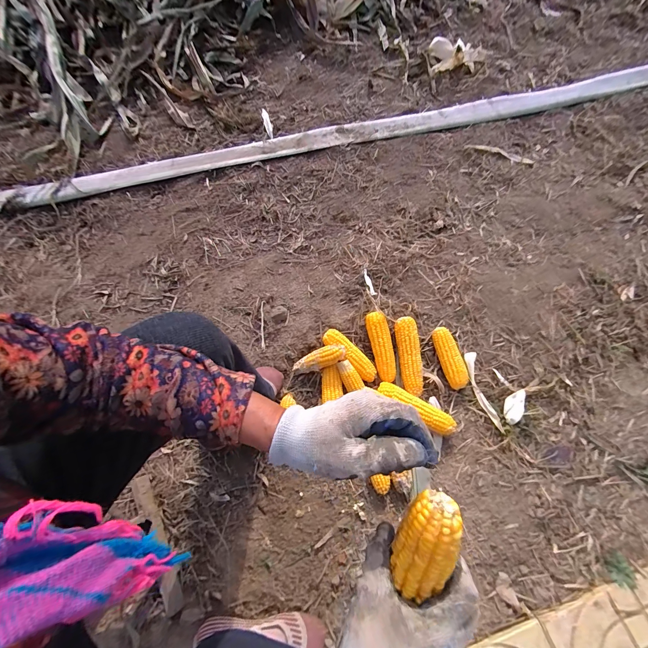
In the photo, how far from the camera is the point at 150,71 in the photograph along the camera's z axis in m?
1.298

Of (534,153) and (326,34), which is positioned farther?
(326,34)

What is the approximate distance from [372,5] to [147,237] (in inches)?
59.22

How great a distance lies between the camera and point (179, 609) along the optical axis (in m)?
0.593

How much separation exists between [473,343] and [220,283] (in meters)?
0.719

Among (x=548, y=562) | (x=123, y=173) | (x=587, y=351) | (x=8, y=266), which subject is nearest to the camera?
(x=548, y=562)

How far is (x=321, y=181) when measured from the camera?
105.0 cm

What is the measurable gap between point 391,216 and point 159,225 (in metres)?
0.753

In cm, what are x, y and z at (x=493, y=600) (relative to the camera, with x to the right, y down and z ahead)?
(34.1, 55.5, 61.0)

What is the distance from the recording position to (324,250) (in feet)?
3.007

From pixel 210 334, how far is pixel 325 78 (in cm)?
140.6

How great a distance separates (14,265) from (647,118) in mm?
2266

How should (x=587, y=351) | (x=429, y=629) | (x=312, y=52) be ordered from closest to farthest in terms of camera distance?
(x=429, y=629) < (x=587, y=351) < (x=312, y=52)

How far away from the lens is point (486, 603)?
0.608 m

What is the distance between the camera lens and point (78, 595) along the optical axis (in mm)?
115

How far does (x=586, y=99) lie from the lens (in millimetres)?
1205

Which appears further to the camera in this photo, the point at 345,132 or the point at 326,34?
the point at 326,34

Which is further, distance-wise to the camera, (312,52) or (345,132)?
(312,52)

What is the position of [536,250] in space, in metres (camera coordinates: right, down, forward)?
(0.644, -0.222, 0.920)

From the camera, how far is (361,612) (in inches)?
9.45

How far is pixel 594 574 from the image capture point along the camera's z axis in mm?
619

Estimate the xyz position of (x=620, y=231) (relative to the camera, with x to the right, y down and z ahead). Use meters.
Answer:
(0.918, -0.286, 0.941)

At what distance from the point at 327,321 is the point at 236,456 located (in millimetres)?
390
